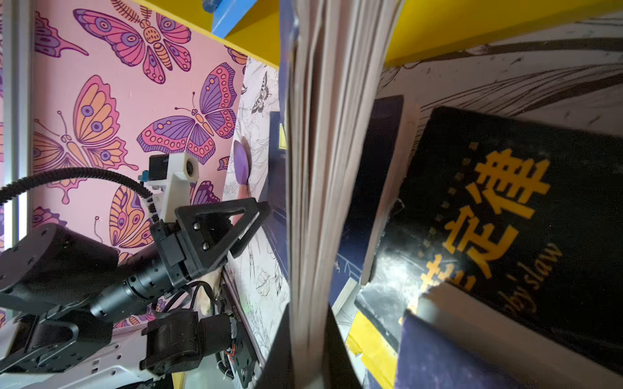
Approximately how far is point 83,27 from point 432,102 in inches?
25.51

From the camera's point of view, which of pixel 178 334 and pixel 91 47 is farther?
pixel 91 47

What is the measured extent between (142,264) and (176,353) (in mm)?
215

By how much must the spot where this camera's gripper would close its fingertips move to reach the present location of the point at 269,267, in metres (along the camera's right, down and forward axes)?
(-0.061, 0.074, 0.282)

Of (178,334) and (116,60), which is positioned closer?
(178,334)

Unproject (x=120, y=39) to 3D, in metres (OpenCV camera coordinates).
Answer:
(-0.397, -0.302, 0.469)

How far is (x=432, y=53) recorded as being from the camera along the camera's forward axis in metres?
0.183

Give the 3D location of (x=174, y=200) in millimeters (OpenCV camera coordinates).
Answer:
(-151, 12, 253)

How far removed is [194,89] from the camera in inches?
22.37

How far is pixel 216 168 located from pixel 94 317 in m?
0.463

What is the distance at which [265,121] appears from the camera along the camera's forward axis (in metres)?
0.439

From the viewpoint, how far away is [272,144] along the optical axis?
0.298 m

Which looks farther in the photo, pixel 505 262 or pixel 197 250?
pixel 197 250

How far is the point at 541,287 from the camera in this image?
9.6 centimetres

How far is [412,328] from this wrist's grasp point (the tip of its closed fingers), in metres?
0.050

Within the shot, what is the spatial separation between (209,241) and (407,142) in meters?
0.198

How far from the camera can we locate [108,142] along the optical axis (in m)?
0.507

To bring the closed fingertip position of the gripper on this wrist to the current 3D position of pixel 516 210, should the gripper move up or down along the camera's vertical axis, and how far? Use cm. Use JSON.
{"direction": "up", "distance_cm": 4.1}

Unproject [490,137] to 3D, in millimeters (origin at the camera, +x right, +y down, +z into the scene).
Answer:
(92, -24, 109)

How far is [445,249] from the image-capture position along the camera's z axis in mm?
125

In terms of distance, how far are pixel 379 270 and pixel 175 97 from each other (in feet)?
2.006

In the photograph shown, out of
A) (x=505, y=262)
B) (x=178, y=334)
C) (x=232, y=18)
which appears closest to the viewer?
(x=505, y=262)

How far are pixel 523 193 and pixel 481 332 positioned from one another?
0.061m

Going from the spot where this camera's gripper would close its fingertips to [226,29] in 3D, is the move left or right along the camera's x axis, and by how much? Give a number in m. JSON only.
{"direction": "left", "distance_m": 0.075}

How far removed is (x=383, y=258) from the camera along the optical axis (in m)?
0.155

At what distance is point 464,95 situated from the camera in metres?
0.166

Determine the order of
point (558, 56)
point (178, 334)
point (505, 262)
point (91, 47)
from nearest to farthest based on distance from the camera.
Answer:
point (505, 262) → point (558, 56) → point (178, 334) → point (91, 47)
